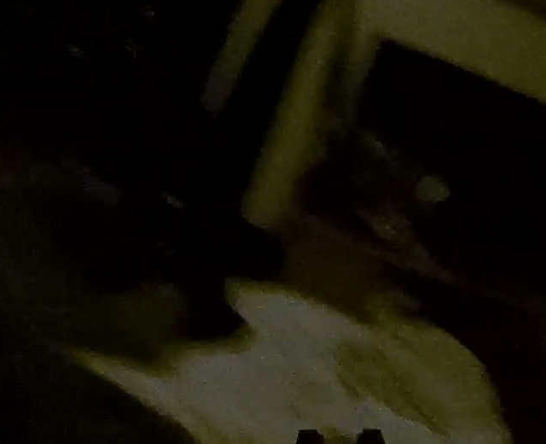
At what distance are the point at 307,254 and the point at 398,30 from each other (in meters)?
0.956

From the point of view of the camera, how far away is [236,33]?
2120mm

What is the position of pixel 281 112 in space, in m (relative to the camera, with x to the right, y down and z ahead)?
(0.024, -0.369, 2.133)

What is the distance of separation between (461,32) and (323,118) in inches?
27.89

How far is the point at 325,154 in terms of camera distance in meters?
2.197

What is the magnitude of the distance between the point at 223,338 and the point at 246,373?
0.249ft

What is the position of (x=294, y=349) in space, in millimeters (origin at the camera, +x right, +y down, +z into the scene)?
(35, 210, 1041)

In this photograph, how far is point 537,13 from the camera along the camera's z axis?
2.382m

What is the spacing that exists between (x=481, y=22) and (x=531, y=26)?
0.224 m

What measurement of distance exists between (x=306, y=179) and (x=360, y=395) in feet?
4.288

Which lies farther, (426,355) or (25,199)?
(426,355)

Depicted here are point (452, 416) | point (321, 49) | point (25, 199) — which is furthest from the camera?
point (321, 49)

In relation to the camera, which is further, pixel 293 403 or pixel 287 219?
pixel 287 219

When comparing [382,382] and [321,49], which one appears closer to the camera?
[382,382]

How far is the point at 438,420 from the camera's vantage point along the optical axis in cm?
92.8

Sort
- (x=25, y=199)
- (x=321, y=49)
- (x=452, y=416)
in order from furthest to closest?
1. (x=321, y=49)
2. (x=452, y=416)
3. (x=25, y=199)

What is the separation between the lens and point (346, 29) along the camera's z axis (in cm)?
216.2

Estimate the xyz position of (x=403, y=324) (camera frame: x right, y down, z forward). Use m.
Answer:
(0.245, 0.193, 1.181)

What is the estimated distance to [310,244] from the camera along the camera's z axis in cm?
211.9

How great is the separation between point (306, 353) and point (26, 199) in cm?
52.1

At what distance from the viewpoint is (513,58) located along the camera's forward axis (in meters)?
2.391

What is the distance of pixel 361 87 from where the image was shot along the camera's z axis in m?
2.140

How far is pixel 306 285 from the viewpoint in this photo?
2119 mm
